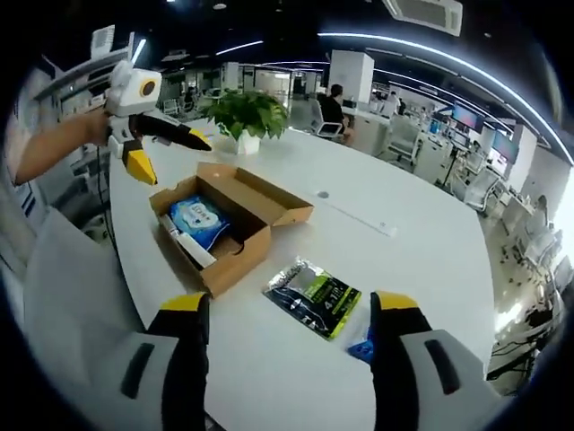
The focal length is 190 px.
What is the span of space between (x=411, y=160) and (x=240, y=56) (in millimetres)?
5971

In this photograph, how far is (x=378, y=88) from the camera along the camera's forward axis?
4.693 metres

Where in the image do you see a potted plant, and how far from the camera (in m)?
(247, 111), 0.672 m

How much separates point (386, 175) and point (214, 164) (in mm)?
731

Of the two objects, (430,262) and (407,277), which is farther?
(430,262)

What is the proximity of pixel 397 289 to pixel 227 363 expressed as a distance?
36.2 centimetres

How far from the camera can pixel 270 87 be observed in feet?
17.243

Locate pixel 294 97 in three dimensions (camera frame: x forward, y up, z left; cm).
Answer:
(511.7, 358.2, -22.0)

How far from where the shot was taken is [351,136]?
9.244 ft

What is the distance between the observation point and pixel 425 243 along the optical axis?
1.471ft

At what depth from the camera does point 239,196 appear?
50.3 centimetres

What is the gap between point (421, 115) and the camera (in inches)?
169.28

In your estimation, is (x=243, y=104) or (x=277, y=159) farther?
(x=277, y=159)

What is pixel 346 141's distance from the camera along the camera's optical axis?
2811 millimetres

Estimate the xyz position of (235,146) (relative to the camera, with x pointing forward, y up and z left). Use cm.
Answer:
(82.8, 30.8, 24.4)

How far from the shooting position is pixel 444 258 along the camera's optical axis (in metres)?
0.401

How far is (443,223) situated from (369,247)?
400 millimetres

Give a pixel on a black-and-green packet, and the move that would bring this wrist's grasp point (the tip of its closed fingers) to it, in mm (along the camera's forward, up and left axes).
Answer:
[315,291], offset (206, -94, -41)

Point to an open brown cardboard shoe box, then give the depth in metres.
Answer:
[235, 235], 0.436 metres

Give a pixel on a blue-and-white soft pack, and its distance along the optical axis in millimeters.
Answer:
[199, 218], 430 millimeters

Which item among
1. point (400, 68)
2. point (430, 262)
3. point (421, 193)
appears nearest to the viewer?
point (430, 262)

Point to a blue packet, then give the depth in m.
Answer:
(360, 346), 0.223 m

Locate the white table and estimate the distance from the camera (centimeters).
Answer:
(422,269), 37.4 centimeters
